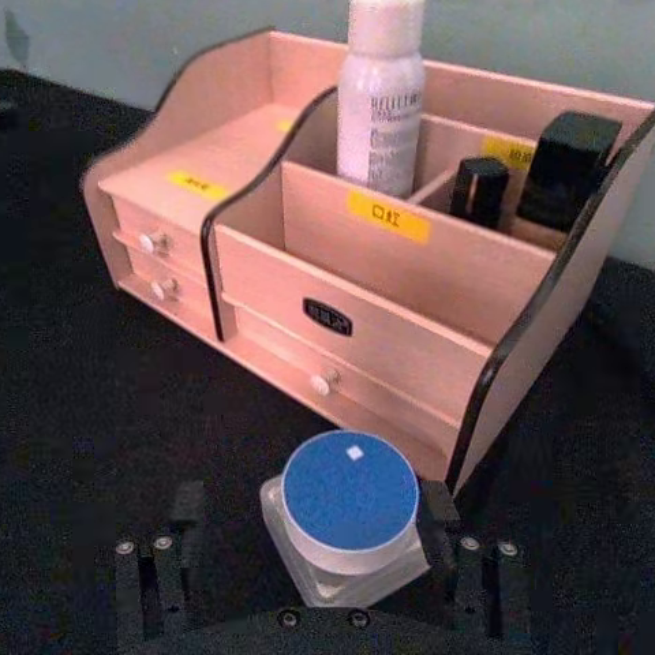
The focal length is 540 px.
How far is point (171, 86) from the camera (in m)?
0.363
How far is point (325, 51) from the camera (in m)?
0.381
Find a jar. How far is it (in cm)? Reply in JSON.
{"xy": [348, 509], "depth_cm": 20.4}
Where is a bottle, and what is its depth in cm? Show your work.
Location: (385, 96)
Edge pixels: (339, 95), (422, 99)
Size in the image = √((422 - 339)² + (99 - 95)²) = 83 px
Real size ≈ 4.2 cm
Distance = focal length · real size / size in the image = 540 · 4.2 / 83 = 27.3 cm
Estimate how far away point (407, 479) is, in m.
0.212
